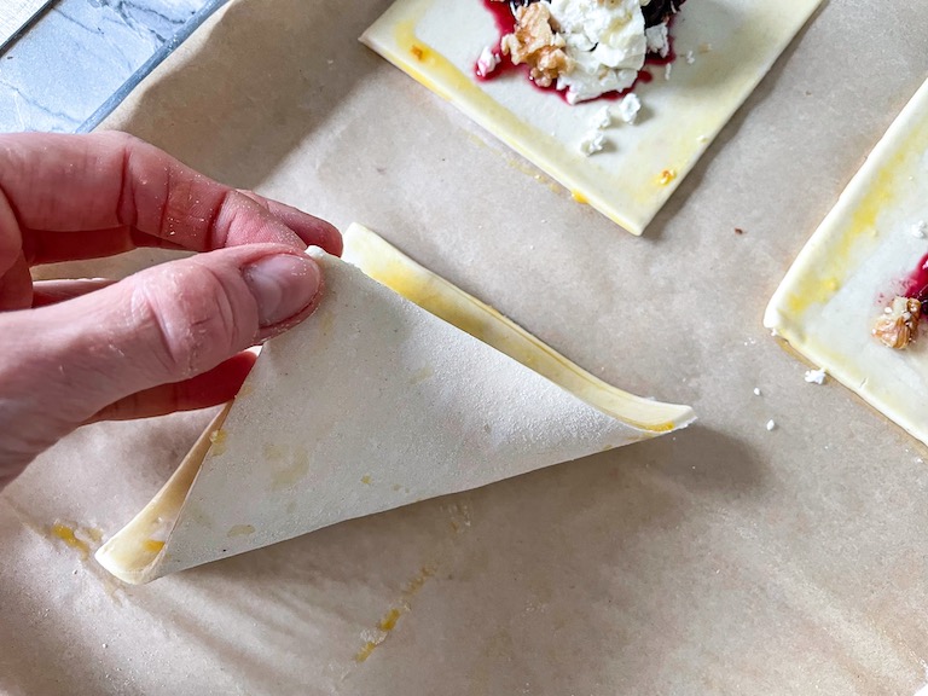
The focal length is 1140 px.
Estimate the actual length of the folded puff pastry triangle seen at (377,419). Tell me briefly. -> That's around 125 mm.
